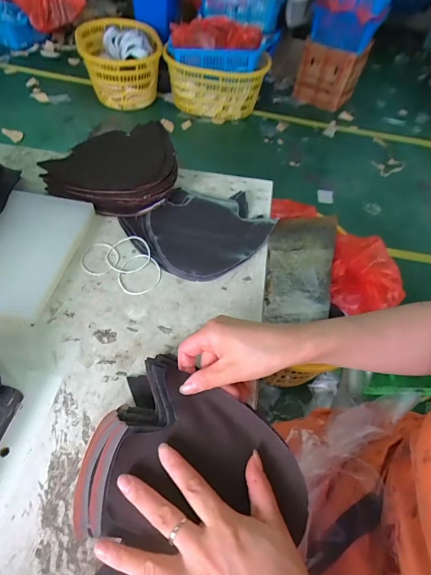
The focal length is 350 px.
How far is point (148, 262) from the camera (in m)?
0.469
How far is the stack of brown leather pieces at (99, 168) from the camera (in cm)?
56.0
